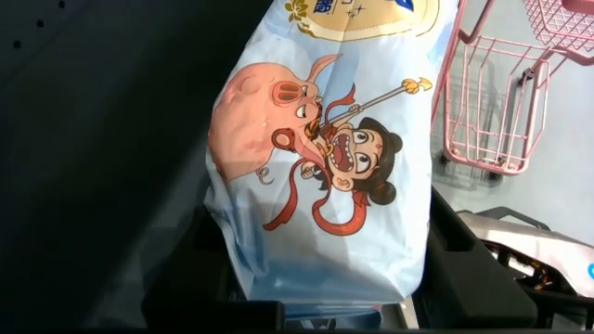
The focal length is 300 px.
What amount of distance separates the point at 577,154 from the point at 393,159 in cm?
151.3

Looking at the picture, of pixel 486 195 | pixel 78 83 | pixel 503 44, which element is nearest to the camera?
pixel 78 83

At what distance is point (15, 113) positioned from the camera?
0.751ft

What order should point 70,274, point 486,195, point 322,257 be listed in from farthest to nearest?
1. point 486,195
2. point 70,274
3. point 322,257

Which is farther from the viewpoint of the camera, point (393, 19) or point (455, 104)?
point (455, 104)

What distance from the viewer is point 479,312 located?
79 millimetres

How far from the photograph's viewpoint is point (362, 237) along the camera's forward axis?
8.9cm

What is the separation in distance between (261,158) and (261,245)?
0.03 metres

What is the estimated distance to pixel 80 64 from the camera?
0.819ft

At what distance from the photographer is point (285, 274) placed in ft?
0.30

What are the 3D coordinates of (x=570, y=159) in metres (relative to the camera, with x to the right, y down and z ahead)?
(1.050, -0.046, 1.175)

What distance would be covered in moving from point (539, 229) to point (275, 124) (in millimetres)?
1071

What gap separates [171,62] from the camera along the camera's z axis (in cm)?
26.0

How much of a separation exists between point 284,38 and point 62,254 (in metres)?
0.20

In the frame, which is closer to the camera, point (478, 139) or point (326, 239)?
point (326, 239)

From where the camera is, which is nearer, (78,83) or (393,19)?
(393,19)

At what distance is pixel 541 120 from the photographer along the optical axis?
3.999 ft

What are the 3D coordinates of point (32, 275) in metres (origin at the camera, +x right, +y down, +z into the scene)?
(-0.169, 0.066, 0.194)

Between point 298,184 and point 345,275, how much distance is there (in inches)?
1.18

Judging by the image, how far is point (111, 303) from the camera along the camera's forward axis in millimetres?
189

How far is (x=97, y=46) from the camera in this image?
0.26 m

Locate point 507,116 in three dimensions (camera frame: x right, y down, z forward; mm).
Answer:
(872, -227, 1267)

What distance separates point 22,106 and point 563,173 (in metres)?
1.53
